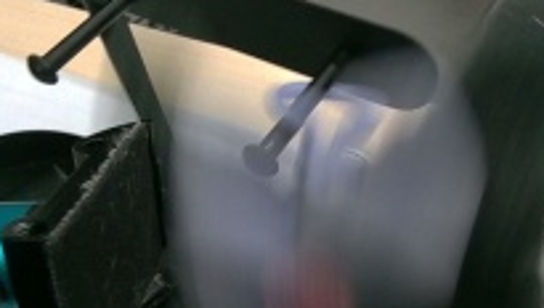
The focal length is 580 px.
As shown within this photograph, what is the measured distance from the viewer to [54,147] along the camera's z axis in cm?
35.0

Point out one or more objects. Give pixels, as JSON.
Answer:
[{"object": "end peg", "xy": [290, 120]}]

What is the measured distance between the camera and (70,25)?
0.46 meters

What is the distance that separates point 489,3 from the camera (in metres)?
1.35

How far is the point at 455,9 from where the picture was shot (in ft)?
4.43
